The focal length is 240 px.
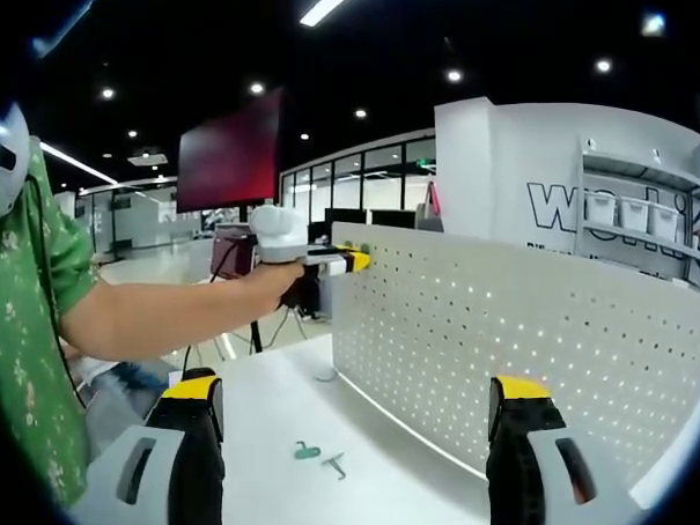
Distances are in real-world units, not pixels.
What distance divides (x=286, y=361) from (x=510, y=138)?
9.497 feet

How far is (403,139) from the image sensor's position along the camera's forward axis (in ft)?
12.340

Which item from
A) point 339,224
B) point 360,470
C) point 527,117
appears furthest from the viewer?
point 527,117

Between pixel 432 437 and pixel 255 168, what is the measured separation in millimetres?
766

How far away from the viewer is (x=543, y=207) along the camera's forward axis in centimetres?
186.5

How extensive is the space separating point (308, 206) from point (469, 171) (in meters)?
4.150

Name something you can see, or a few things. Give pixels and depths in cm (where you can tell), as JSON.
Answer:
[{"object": "pegboard", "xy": [525, 341], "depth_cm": 21.5}, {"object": "dark red monitor", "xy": [230, 153], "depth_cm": 65.1}, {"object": "green patterned sleeve", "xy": [70, 250]}, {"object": "white table", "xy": [271, 421], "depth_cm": 39.6}]

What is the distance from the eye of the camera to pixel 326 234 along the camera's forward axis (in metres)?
3.084

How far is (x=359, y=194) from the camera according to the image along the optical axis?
4807mm

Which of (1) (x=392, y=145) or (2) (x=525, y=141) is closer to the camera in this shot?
(2) (x=525, y=141)

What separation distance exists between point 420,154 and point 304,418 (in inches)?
157.07

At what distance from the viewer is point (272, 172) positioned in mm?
600

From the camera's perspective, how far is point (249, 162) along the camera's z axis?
0.624 m

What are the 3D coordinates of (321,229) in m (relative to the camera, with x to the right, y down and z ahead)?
(-0.366, -0.417, 3.063)

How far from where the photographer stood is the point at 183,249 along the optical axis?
5010 millimetres

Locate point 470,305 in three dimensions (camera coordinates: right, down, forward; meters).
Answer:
(0.151, 0.054, 0.277)

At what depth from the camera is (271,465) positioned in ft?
0.948

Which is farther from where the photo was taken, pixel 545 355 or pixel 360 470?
pixel 360 470
